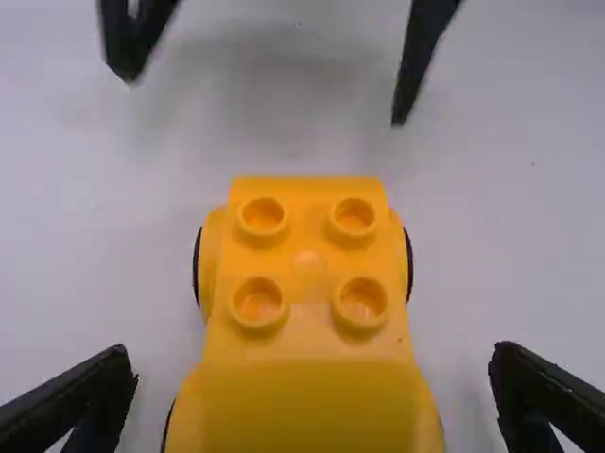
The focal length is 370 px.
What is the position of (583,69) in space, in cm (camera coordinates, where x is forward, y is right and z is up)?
(21.0, 15.7, 9.3)

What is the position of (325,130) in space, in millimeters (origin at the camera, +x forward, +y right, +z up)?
(172, 7, 46)

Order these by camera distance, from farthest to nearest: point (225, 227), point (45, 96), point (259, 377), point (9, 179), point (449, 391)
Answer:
point (45, 96)
point (9, 179)
point (449, 391)
point (225, 227)
point (259, 377)

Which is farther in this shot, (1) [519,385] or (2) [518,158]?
(2) [518,158]

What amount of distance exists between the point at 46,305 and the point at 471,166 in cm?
17.2

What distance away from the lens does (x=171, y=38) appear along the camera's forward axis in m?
0.211

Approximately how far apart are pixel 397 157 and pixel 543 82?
0.109 metres

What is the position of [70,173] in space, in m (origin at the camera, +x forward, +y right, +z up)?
(0.151, -0.099, 0.024)

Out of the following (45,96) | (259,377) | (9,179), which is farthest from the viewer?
(45,96)

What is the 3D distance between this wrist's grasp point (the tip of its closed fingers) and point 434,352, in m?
0.044

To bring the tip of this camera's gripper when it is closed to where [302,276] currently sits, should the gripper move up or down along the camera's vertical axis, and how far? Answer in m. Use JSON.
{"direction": "up", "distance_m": 0.024}

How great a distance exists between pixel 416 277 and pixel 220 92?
0.431 feet

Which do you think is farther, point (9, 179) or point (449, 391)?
point (9, 179)

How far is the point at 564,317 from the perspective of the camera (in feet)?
0.408

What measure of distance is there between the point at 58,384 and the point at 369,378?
2.35 inches

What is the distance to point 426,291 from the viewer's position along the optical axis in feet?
0.420

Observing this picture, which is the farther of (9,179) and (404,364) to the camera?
(9,179)

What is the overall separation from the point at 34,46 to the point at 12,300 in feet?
0.515

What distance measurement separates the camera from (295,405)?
0.066 meters

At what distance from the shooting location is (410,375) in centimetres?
7.0

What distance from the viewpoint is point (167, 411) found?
104 millimetres

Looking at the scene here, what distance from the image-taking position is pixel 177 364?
0.111 m

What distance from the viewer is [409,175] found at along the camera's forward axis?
0.158 metres

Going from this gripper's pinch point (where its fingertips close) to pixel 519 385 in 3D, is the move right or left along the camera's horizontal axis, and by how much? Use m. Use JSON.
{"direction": "right", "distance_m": 0.046}

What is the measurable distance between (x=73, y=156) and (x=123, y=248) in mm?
57

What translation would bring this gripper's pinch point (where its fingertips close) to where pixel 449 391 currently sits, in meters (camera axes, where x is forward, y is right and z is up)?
(0.015, 0.041, -0.014)

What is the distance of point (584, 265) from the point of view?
13.6 cm
